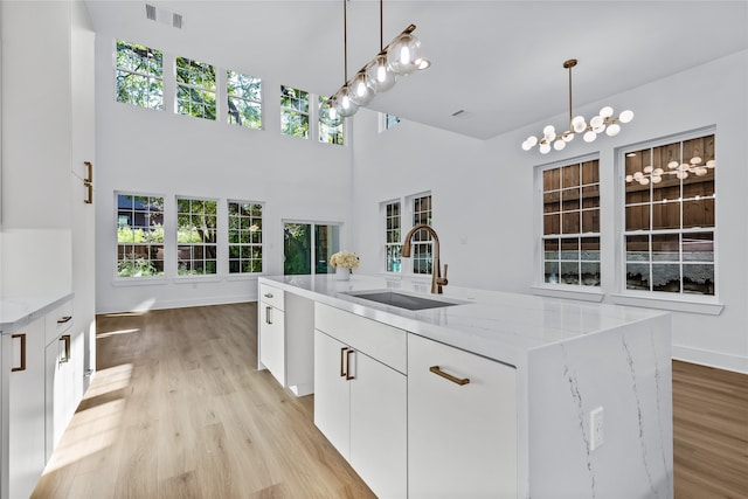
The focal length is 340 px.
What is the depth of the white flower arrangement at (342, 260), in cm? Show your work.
Endpoints: (329, 258), (359, 261)
True span: about 23.1 cm
Span in pixels = sqrt((359 - 329)^2 + (261 - 258)^2) = 30 px
Depth = focal length * true span / span in pixels = 340 * 23.1 / 30 = 261.8 cm
